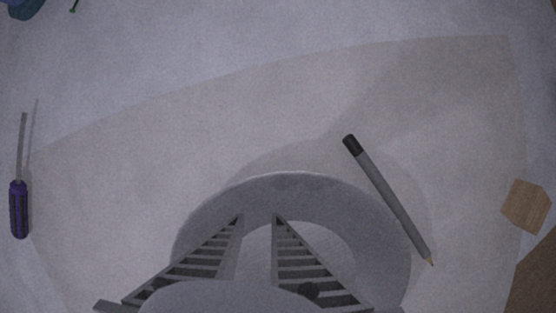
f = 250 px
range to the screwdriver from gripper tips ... 27.2 cm
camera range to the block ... 15.1 cm
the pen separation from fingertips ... 9.7 cm
